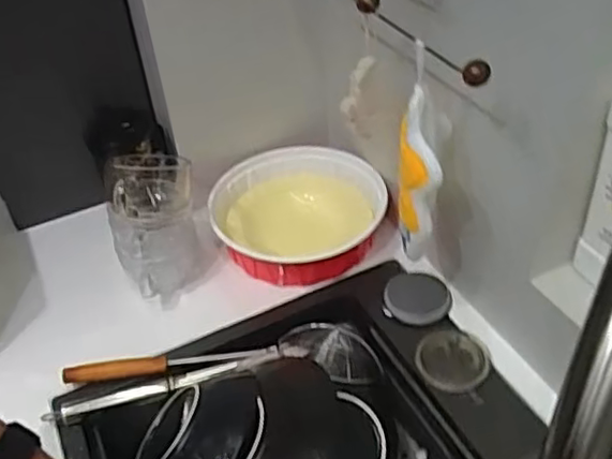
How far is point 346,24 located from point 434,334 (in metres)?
0.421

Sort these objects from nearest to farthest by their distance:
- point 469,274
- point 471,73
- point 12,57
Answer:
point 471,73 < point 469,274 < point 12,57

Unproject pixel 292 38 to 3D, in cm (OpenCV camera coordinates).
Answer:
(-1.9, -26.3, 93.2)

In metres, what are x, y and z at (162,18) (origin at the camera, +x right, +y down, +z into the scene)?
(-0.196, -0.288, 0.926)

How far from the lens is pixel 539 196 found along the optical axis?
685 mm

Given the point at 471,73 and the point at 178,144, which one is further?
the point at 178,144

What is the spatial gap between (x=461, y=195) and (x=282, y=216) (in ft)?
0.969

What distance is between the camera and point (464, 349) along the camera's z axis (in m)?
0.791

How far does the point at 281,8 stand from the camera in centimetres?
90.5

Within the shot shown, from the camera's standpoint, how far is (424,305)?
841mm

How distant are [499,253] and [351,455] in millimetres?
268

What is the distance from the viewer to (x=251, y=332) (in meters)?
0.846

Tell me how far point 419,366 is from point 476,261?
0.138 m

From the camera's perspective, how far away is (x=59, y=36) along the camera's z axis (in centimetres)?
93.0

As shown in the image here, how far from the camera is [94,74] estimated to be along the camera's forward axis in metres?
0.954

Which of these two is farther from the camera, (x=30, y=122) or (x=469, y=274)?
(x=30, y=122)

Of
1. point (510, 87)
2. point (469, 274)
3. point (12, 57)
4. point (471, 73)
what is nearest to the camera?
point (471, 73)

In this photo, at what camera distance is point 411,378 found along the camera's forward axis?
80.3cm

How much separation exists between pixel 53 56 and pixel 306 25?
360 mm

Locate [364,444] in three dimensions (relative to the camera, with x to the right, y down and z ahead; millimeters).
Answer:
(62, 224, 717)

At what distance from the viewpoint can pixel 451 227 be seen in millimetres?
802
